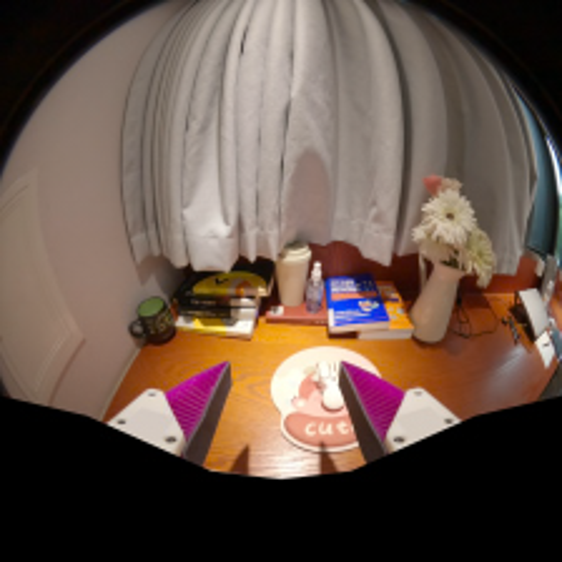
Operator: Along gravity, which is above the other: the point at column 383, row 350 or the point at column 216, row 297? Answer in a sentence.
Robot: The one that's higher is the point at column 216, row 297.
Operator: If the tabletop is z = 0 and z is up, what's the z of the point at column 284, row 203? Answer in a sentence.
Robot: Relative to the tabletop, the height of the point at column 284, row 203 is 303 mm.
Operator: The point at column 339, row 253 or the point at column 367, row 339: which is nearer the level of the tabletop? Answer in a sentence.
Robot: The one that's lower is the point at column 367, row 339.
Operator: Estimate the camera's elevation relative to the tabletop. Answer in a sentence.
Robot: The lens's height over the tabletop is 395 mm.
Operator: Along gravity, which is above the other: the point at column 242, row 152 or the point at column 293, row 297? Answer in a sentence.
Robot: Of the point at column 242, row 152 and the point at column 293, row 297, the point at column 242, row 152 is higher.
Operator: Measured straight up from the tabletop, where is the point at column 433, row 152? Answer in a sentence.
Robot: The point at column 433, row 152 is 449 mm above the tabletop.
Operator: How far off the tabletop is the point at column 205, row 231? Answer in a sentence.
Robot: Relative to the tabletop, the height of the point at column 205, row 231 is 269 mm.
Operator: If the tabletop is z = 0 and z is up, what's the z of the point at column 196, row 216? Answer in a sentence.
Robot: Measured up from the tabletop, the point at column 196, row 216 is at 298 mm.
